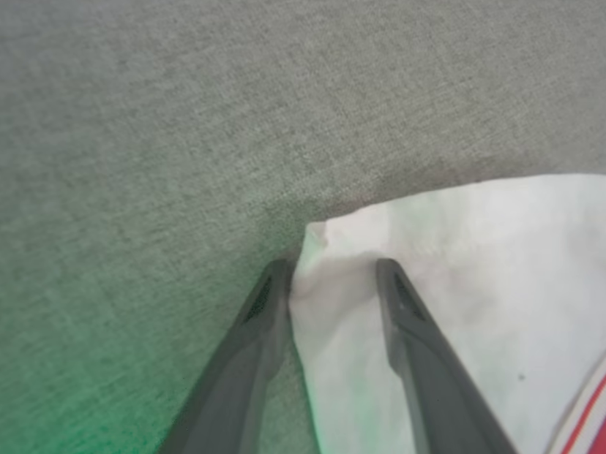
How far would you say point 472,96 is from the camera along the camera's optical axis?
0.132 m

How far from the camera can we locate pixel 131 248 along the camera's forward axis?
97 millimetres

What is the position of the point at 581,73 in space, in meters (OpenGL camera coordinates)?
(0.132, 0.073, -0.150)

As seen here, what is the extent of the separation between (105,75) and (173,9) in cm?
2.7

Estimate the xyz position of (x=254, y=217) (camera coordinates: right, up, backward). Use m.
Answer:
(-0.014, 0.003, -0.106)

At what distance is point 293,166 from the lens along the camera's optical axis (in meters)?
0.110

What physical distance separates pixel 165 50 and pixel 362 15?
67 mm

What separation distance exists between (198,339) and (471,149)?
115 mm

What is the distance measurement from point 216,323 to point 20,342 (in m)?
0.045

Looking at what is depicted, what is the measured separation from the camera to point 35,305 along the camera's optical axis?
0.298 feet

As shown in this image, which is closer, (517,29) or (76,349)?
(76,349)

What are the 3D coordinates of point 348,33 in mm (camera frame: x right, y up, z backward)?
(15, 66, -117)

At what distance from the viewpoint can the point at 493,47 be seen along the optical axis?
0.137 meters

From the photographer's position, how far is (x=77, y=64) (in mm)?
95

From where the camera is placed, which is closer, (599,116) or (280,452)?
(280,452)

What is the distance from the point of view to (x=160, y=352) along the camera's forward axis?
0.099 meters

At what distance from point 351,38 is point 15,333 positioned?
4.99 inches

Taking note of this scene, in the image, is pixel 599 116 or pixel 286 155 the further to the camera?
pixel 599 116

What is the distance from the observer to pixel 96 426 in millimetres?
97

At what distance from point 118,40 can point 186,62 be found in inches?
0.70

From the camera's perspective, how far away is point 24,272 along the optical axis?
0.090m
